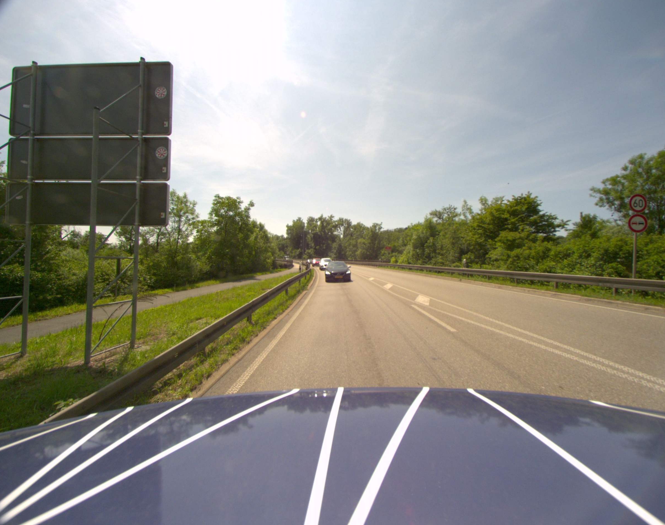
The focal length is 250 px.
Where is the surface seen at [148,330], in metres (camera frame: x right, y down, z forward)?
(-4.25, 1.58, 5.99)

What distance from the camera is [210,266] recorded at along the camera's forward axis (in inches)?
735

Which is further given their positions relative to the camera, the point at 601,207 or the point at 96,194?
the point at 601,207

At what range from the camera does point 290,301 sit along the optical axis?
9.37 m

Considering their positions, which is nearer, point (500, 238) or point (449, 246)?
point (500, 238)

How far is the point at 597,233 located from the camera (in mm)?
32757

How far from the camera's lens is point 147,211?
437 centimetres

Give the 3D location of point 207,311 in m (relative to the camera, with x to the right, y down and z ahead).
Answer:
(-3.81, 1.52, 7.89)

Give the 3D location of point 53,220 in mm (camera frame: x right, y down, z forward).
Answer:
(-4848, -719, 4575)

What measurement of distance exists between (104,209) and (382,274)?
68.4 ft

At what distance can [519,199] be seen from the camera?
62.0 ft

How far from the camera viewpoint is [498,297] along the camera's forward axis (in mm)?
9634

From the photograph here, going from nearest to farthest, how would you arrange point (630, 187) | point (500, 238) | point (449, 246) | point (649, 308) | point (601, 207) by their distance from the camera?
point (649, 308), point (500, 238), point (449, 246), point (630, 187), point (601, 207)

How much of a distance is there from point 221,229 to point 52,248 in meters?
10.8

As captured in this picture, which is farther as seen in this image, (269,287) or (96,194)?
(269,287)

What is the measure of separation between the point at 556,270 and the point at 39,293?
21727 mm

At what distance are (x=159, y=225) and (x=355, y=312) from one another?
553 cm

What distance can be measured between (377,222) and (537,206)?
4693 cm

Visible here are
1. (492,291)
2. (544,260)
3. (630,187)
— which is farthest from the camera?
(630,187)

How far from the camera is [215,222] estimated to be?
790 inches

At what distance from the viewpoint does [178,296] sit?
13.0 meters

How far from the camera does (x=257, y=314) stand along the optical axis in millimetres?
6343

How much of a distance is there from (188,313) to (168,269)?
12.0 metres
